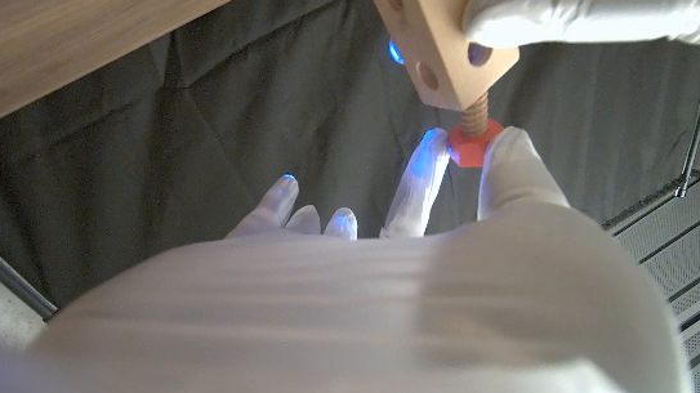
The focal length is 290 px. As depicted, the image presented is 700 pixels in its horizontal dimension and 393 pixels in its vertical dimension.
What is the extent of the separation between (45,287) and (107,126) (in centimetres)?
27.7

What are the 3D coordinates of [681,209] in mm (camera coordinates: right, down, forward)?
(1699, 65, 1446)

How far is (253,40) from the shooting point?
43.9 centimetres

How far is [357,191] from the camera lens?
562mm

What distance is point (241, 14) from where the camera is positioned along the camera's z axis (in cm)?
42.2

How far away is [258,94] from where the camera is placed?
1.518ft

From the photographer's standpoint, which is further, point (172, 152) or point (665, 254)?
point (665, 254)

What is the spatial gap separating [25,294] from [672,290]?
2230 millimetres

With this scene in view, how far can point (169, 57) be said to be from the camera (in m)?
0.418

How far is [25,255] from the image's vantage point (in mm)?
445

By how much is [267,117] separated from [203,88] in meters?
0.096

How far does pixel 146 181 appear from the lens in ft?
1.500

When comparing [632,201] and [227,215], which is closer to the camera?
[227,215]

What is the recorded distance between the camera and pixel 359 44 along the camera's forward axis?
1.577 feet

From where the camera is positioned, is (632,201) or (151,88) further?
(632,201)

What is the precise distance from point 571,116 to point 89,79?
0.871m

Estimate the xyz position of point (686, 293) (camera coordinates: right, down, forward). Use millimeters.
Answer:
(1568, 419, 1286)

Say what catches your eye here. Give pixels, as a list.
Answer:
- red-headed screw (471,130)
- wooden block (433,36)
